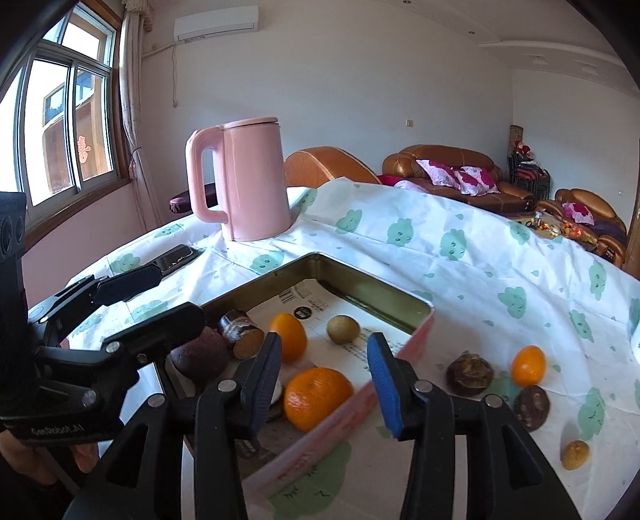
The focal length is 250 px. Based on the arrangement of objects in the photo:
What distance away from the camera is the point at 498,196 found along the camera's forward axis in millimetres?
2243

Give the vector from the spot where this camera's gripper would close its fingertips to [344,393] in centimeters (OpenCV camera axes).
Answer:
(1.2, 3.5, 0.9)

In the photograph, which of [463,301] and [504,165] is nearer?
[463,301]

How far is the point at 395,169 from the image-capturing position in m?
2.329

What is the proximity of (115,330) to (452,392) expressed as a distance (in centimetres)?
37.2

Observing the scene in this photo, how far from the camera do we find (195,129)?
174.7 cm

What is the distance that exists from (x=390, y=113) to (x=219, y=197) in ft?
8.816

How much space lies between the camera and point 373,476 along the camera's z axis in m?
0.115

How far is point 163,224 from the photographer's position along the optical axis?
1801 millimetres

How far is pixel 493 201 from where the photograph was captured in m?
2.125

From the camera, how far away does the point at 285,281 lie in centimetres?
26.1

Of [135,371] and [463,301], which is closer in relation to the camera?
[135,371]

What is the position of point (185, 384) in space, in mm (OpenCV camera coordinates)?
(-117, 92, 170)

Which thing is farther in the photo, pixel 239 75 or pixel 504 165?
pixel 504 165

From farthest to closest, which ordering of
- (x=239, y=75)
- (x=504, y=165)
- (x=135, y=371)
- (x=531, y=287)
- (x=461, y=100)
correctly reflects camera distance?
1. (x=504, y=165)
2. (x=461, y=100)
3. (x=239, y=75)
4. (x=531, y=287)
5. (x=135, y=371)

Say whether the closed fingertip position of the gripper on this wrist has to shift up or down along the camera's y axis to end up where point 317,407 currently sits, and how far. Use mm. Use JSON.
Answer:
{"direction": "down", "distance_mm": 41}

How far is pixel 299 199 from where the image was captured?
19.99 inches

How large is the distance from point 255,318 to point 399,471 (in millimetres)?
190

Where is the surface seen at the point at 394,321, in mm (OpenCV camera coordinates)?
(70, 45, 231)

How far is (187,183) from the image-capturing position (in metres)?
1.956

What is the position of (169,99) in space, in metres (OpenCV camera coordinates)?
(-1.410, -1.618, 1.477)

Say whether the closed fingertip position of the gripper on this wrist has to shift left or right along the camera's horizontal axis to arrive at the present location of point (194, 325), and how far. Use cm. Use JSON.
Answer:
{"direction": "left", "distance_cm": 6.5}

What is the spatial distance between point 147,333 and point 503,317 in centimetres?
31.8

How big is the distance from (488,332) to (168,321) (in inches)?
10.68

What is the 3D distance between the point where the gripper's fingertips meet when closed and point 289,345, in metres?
0.071

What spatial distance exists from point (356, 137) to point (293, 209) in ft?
7.485

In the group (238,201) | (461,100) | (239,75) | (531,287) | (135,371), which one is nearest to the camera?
(135,371)
